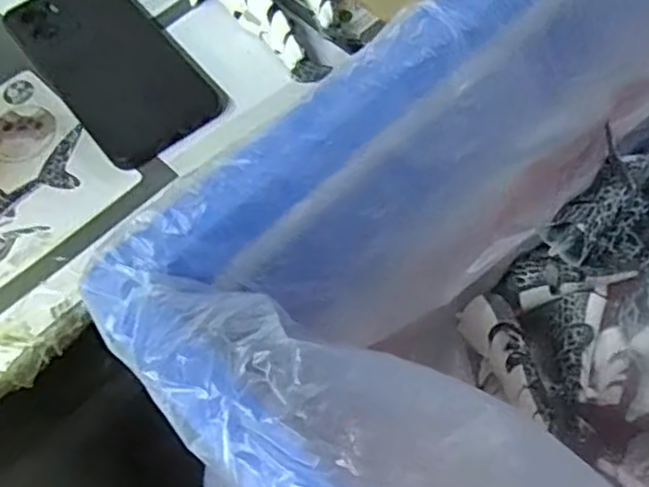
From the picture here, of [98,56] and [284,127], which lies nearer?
[284,127]

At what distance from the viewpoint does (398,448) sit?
231mm

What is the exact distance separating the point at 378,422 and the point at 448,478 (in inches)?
1.20

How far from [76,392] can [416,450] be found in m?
0.92

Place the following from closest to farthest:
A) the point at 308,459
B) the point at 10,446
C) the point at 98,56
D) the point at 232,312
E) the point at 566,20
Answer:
1. the point at 308,459
2. the point at 232,312
3. the point at 566,20
4. the point at 98,56
5. the point at 10,446

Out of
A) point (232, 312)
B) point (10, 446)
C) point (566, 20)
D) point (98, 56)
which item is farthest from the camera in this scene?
point (10, 446)

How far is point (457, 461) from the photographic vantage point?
0.755 feet

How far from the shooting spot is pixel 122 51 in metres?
0.46

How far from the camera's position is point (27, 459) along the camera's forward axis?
1.04 m

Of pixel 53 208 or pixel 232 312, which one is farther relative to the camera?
pixel 53 208

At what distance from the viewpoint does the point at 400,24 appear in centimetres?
31.9

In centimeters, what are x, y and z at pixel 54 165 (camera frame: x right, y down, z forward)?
(-16.2, -4.7, 43.2)

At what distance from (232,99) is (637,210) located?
0.40 metres

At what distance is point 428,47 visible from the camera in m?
0.31

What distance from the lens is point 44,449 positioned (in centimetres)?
105.0

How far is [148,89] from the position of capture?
0.44m

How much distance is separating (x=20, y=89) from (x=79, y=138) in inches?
2.42

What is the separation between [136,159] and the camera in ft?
1.38

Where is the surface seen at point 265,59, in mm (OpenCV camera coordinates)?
(-36, -117, 444)

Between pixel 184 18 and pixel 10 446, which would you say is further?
pixel 10 446

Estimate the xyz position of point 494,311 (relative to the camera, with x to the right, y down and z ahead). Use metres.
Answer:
(0.141, 0.057, 0.547)

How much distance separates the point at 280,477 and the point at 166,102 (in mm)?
278

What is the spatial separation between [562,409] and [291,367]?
16.03 inches
